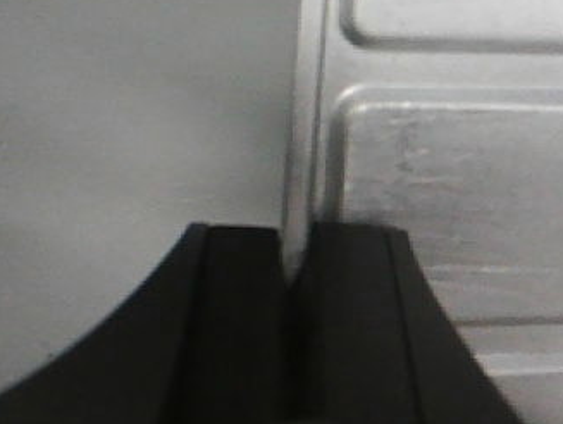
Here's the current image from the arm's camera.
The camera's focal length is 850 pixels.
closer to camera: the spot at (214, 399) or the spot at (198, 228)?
spot at (214, 399)

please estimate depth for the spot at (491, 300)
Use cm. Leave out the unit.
14.4

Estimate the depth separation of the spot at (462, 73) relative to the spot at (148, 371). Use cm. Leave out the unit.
5.1

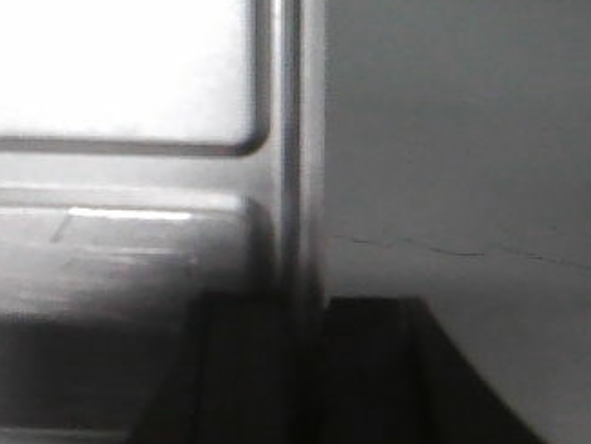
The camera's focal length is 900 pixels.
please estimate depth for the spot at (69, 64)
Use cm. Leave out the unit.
11.6

